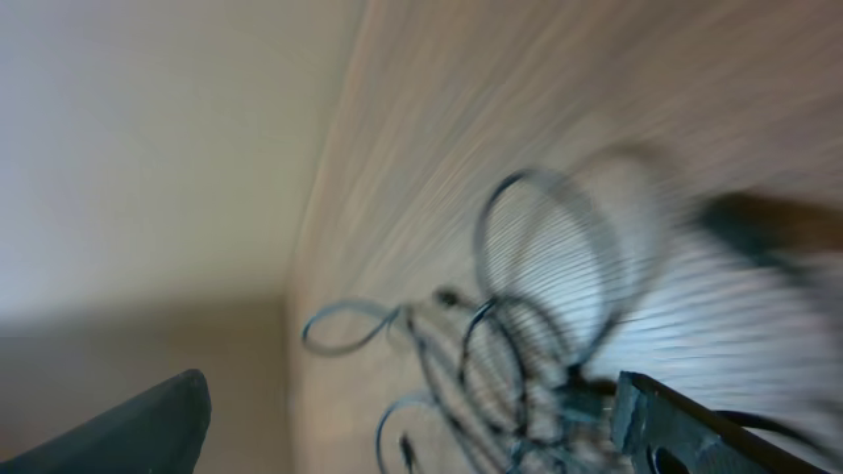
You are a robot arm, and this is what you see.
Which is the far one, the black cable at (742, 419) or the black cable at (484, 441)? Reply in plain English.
The black cable at (484, 441).
